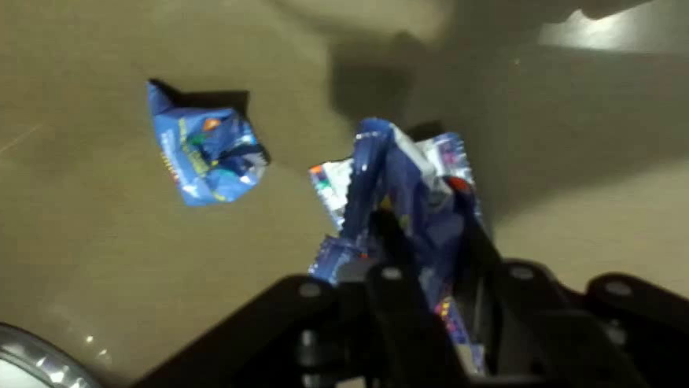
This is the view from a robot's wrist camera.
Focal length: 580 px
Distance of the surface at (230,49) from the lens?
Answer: About 255 millimetres.
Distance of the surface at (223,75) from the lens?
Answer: About 264 millimetres.
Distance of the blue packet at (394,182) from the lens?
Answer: About 167 millimetres.
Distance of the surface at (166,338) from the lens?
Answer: About 422 millimetres.
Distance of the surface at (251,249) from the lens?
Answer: About 331 millimetres.
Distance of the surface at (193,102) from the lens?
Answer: About 280 millimetres.
